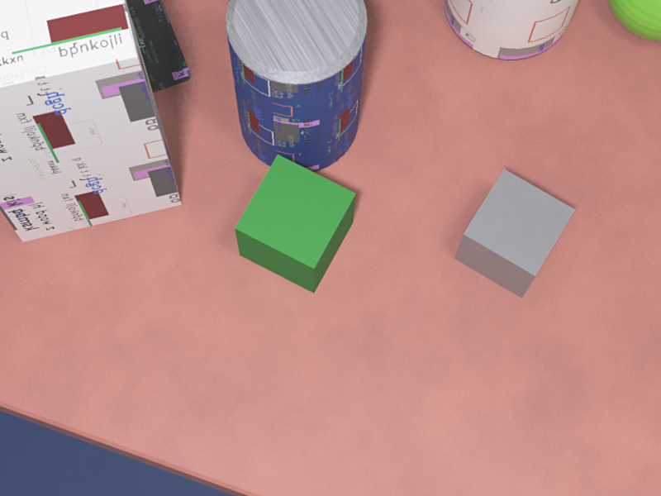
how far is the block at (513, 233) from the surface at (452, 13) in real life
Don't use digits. fourteen centimetres
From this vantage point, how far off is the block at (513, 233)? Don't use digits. sixty-three centimetres
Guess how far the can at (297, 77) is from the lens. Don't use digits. fifty-seven centimetres
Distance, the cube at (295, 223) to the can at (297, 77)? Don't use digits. nine centimetres
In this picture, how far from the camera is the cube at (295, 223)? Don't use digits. sixty-three centimetres
